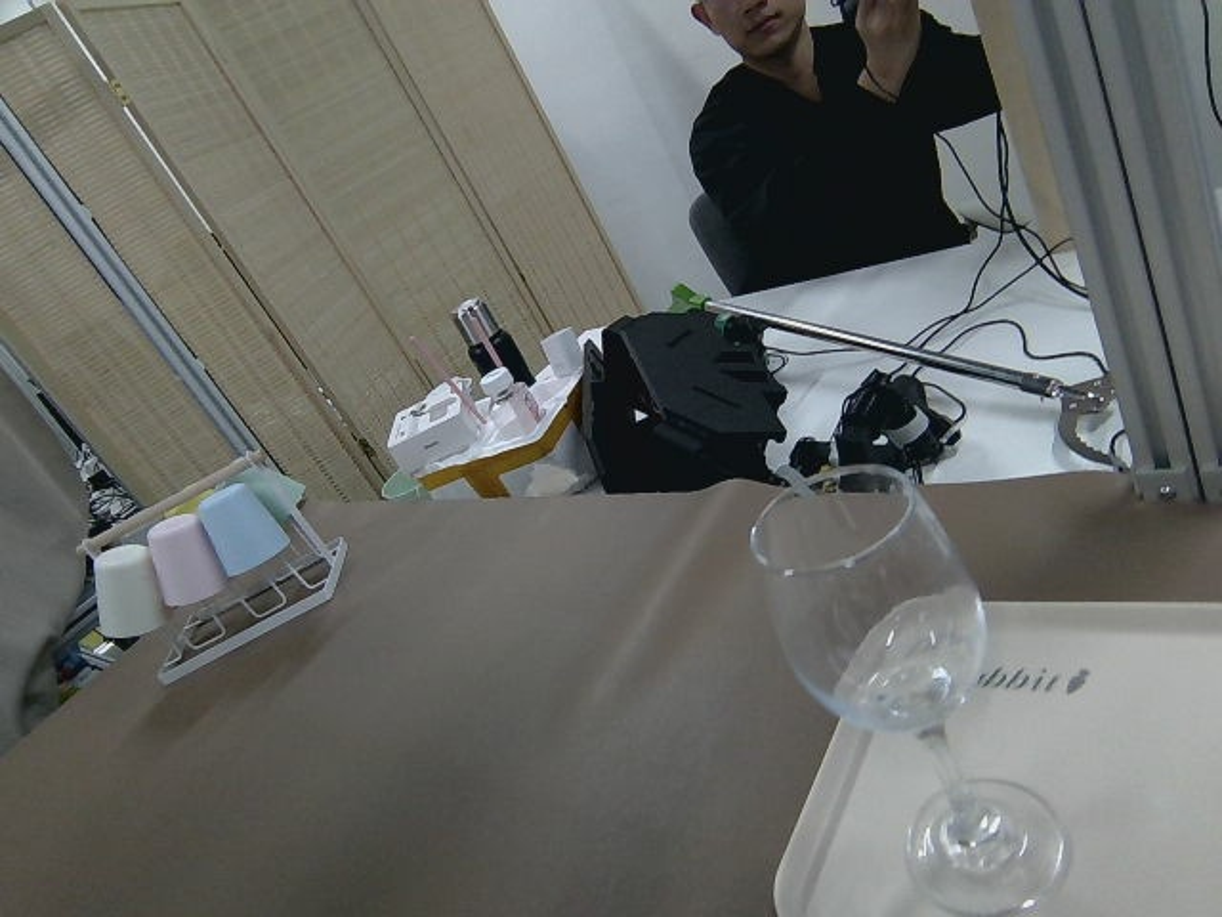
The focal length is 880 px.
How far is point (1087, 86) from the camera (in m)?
0.42
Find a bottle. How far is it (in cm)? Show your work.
Location: (516, 411)
Edge pixels: (491, 370), (526, 432)
Size in pixels = √((526 − 491)² + (432 − 370)²) = 71 px
True size ≈ 9.1 cm
Depth = focal length × true size / size in pixels = 880 × 9.1 / 71 = 112.8 cm
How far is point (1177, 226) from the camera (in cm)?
43.5
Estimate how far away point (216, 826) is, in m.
0.73
